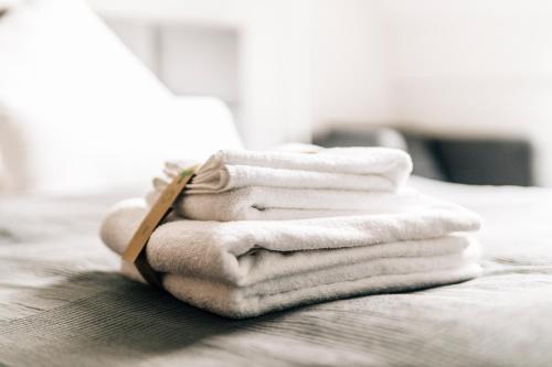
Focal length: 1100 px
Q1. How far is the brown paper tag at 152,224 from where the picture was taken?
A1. 109.7 centimeters

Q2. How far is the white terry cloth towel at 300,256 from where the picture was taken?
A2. 100.1 centimeters

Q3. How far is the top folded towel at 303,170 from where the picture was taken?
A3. 106.9 centimeters

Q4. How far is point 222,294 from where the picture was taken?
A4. 98.5 centimeters

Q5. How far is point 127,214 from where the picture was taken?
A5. 121.8 centimeters

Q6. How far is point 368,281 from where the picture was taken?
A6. 104.9 centimeters

